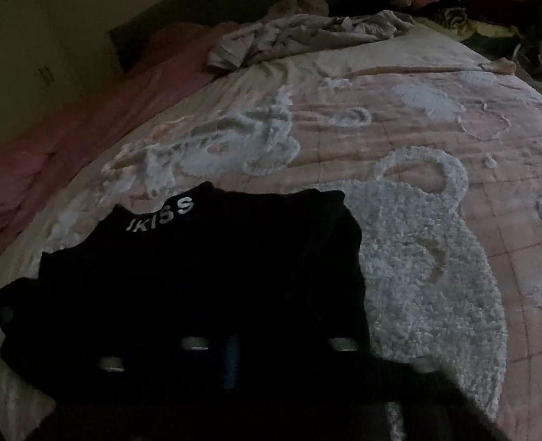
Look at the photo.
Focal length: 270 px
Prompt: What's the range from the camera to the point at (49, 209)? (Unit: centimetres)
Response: 60.1 centimetres

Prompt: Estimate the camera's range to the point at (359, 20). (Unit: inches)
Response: 26.6 inches

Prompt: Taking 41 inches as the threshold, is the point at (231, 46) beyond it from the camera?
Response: nope

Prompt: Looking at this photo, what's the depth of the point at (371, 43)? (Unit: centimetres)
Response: 64.2 centimetres

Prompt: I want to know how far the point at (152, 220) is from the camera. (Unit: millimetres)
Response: 286 millimetres

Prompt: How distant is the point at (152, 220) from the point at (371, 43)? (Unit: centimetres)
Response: 76.7 centimetres

